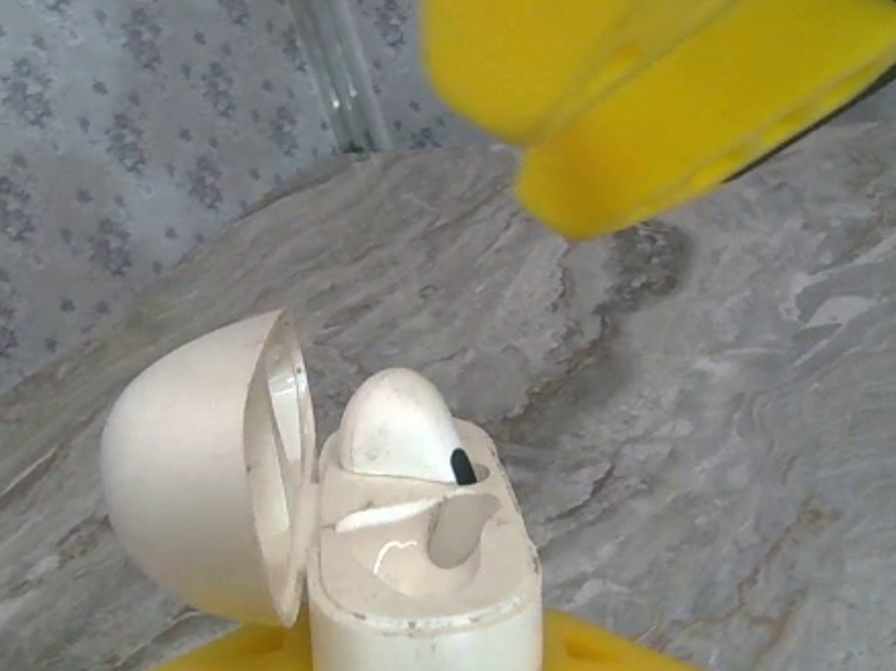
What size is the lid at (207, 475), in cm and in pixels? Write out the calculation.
Physical size ~ 2.6 cm
Edge pixels: (207, 336), (207, 610)
Size in the image = 610 - 336 = 274 px
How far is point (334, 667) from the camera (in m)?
0.06
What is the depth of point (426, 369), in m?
0.44
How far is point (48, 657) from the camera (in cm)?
33.8
